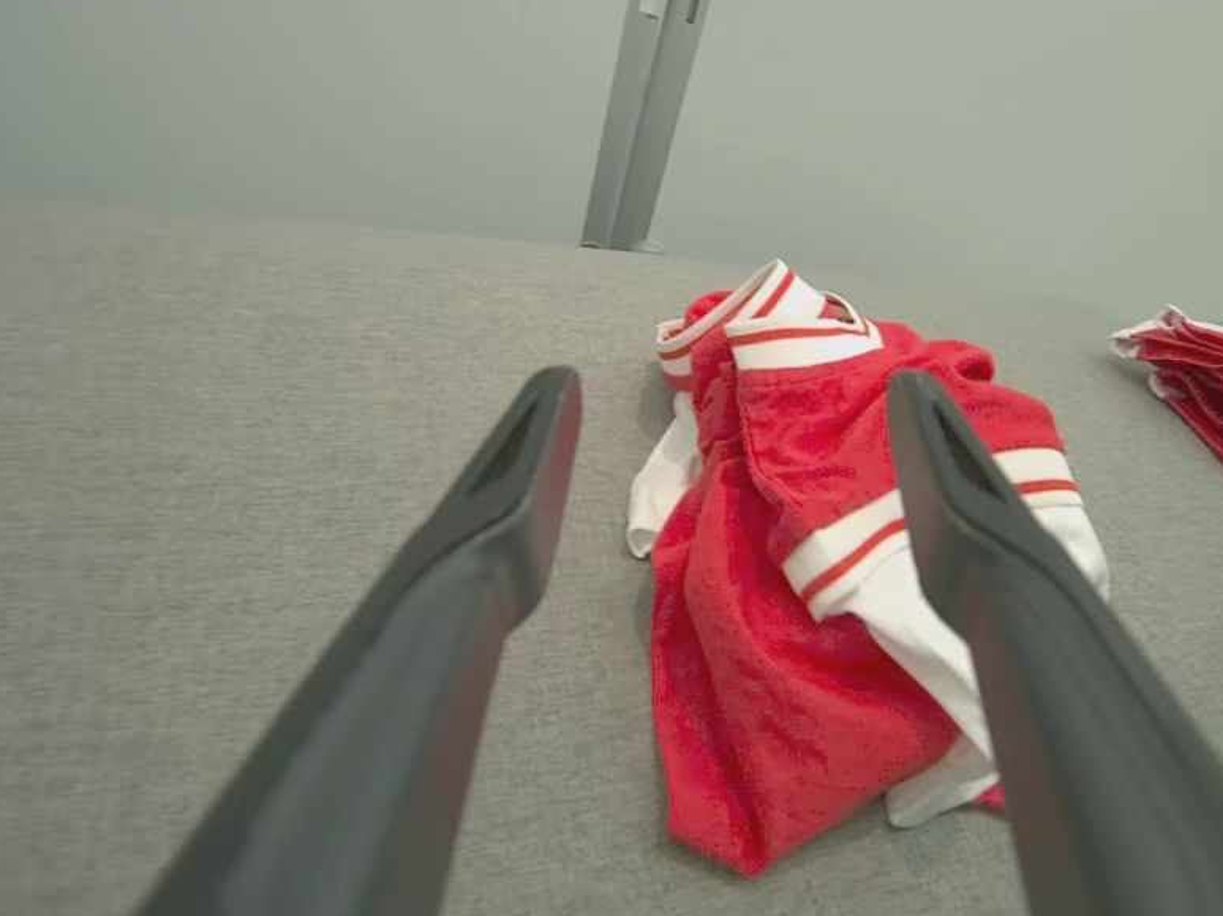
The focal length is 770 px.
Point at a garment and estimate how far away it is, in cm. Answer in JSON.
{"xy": [817, 703], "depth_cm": 19.1}
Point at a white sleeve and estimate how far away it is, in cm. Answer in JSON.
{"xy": [670, 474], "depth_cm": 28.0}
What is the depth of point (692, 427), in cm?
29.9
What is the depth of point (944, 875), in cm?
20.2
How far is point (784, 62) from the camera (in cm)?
76.8
